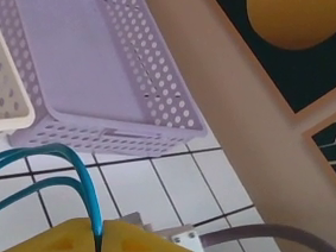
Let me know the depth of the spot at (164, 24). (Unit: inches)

Around 36.4in.

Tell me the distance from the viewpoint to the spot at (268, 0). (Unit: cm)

The depth is 81.1cm.

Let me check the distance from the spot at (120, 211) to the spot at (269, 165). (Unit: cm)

Around 35.6cm.

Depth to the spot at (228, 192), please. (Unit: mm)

740mm.

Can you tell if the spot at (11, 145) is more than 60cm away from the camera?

No.

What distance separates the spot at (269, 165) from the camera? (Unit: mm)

Close to 825mm.

